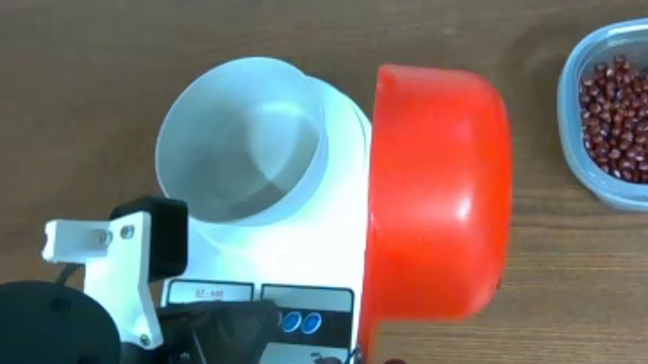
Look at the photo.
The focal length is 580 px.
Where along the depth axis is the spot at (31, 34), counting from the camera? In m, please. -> Approx. 0.634 m.
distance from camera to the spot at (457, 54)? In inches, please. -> Approx. 17.9 in.
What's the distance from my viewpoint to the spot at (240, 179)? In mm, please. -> Approx. 426 mm.
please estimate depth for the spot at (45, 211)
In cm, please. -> Approx. 53.4 cm.
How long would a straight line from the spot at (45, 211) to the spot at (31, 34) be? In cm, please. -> Approx. 21.7 cm.
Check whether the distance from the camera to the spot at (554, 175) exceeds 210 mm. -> Yes.
